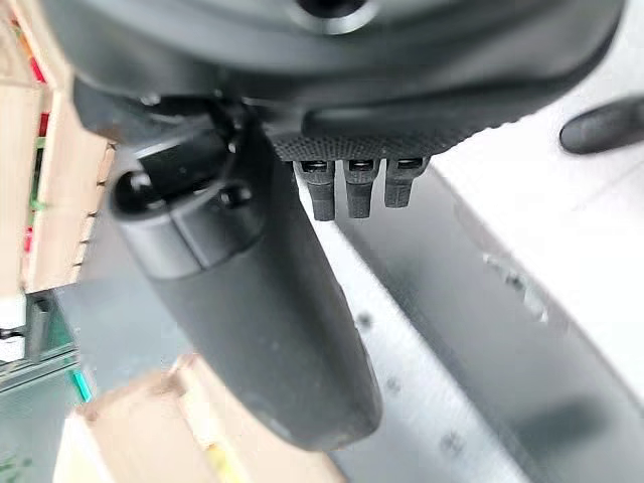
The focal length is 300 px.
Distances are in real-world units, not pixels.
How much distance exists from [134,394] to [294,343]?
25.4cm

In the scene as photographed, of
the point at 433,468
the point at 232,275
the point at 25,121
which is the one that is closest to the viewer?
the point at 232,275

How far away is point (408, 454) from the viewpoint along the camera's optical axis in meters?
0.229

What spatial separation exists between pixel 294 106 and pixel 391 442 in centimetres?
25.4

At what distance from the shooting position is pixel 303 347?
80mm

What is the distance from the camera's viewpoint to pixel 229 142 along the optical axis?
0.057m

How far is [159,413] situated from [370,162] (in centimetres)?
26.6

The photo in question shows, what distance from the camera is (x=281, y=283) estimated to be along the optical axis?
0.069 m

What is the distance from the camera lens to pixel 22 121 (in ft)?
1.109

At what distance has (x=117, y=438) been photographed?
0.759 feet

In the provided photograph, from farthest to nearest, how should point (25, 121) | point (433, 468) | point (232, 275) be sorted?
point (25, 121), point (433, 468), point (232, 275)

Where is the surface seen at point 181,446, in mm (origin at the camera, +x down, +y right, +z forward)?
(160, -114, 250)

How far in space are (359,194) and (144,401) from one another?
247 mm

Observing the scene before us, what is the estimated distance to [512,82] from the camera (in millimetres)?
49

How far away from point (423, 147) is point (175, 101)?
58 millimetres

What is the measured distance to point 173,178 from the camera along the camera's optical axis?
0.190 feet

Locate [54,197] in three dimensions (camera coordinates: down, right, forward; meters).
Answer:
(-0.071, -0.353, 0.405)

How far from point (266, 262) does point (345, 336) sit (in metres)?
0.041

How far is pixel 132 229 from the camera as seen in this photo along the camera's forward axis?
0.057 meters

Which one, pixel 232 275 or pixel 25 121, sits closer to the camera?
pixel 232 275

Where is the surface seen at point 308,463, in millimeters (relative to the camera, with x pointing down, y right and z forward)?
(194, -11, 278)

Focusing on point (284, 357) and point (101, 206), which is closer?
point (284, 357)

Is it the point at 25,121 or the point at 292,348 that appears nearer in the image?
the point at 292,348
